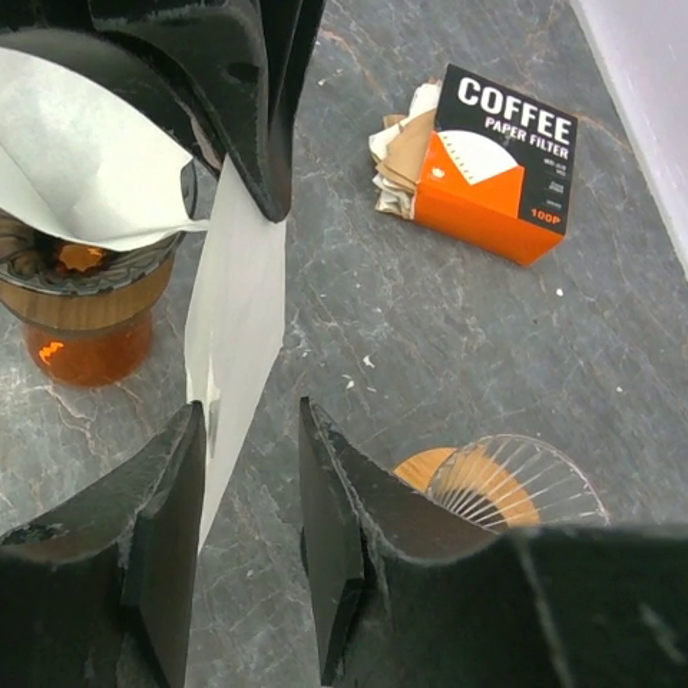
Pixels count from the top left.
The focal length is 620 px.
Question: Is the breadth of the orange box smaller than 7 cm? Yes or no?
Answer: no

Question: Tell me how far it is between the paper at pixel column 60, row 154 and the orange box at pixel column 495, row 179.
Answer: about 36.4 cm

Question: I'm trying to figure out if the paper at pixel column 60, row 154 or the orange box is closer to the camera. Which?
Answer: the paper

